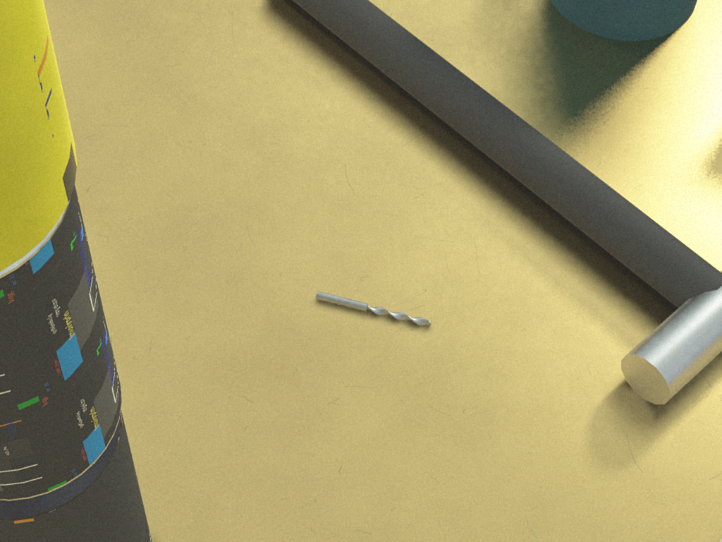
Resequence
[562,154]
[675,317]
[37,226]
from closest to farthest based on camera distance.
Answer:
[37,226]
[675,317]
[562,154]

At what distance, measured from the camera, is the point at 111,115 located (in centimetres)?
67.1

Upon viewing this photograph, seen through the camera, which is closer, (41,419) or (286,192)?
(41,419)

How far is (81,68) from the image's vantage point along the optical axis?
27.12 inches

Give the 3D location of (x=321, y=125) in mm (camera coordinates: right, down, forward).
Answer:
(-20, -73, 672)

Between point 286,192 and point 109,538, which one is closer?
point 109,538

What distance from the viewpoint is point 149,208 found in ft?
2.10

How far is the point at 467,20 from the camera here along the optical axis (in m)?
0.72

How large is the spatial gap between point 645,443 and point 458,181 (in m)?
0.16

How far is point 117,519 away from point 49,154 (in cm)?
19.2

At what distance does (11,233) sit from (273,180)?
1.143ft

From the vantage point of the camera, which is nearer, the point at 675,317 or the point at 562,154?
the point at 675,317

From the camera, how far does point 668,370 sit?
567 mm

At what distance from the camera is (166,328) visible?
1.969 feet

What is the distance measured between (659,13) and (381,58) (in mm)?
150

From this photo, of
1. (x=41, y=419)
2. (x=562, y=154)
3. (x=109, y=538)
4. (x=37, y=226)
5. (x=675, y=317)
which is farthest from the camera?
(x=562, y=154)

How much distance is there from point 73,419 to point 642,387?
28.1 cm

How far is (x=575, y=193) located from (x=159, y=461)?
0.746ft

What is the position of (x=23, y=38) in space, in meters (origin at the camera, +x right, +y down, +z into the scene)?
(-0.070, -0.048, 0.277)

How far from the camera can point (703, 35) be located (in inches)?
28.26

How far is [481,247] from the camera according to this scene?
2.073 ft

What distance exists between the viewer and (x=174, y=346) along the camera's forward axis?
59.5cm

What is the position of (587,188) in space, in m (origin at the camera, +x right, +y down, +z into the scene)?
(0.106, -0.039, 0.622)
